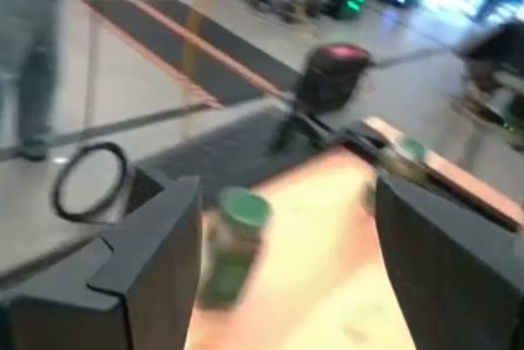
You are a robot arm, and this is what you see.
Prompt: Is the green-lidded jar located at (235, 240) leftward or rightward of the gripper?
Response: left

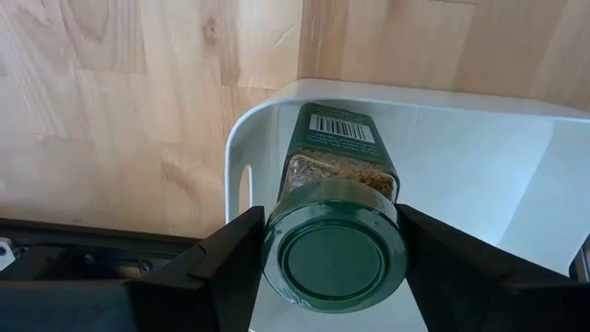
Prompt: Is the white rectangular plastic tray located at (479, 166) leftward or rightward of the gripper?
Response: right

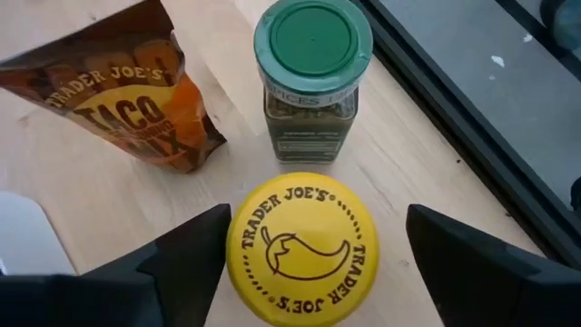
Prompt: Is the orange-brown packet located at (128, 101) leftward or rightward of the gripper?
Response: left

